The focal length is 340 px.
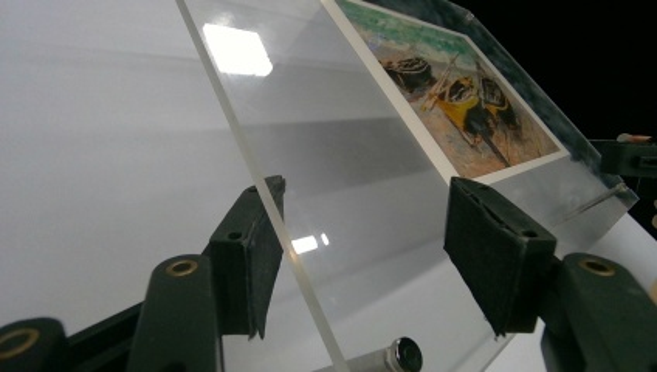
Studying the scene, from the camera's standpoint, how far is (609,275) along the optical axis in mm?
64

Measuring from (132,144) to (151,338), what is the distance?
14.8 cm

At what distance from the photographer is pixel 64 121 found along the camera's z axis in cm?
16.2

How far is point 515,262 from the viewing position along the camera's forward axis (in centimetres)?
7.1

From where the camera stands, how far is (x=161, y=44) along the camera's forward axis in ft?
0.758

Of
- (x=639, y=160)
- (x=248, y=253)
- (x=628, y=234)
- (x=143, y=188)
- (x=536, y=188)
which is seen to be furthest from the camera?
(x=628, y=234)

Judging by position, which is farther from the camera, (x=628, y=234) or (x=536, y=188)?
(x=628, y=234)

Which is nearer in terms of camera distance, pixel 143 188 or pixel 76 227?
pixel 76 227

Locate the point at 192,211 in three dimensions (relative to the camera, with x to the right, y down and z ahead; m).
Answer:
(-0.067, 0.012, 0.165)

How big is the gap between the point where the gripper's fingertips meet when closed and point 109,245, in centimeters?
10.5

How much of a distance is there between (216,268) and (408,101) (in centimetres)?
14.3

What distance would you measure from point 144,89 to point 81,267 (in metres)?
0.114

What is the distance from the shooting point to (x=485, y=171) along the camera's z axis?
17.7 centimetres

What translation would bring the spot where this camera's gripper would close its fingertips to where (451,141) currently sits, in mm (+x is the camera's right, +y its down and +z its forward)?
(56, -31, 66)

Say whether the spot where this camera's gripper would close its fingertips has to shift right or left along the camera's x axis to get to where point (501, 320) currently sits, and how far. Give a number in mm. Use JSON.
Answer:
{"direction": "right", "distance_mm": 30}

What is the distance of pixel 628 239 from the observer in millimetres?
421

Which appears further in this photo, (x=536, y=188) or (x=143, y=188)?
(x=536, y=188)

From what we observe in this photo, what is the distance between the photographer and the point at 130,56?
210 millimetres

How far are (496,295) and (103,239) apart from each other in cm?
14.6

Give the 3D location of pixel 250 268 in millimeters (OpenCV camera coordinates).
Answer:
(-17, 18, 71)

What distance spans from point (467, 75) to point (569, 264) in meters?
0.195

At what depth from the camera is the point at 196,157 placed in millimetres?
186

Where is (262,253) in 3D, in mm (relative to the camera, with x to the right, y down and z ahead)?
(-16, 16, 79)

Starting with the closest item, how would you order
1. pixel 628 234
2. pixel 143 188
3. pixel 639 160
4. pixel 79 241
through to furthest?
pixel 79 241
pixel 143 188
pixel 639 160
pixel 628 234

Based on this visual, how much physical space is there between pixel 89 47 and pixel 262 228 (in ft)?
0.647

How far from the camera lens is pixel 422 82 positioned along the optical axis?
19.8 centimetres

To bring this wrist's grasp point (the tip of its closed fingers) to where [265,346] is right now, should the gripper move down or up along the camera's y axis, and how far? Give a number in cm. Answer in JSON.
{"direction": "down", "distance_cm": 6.1}
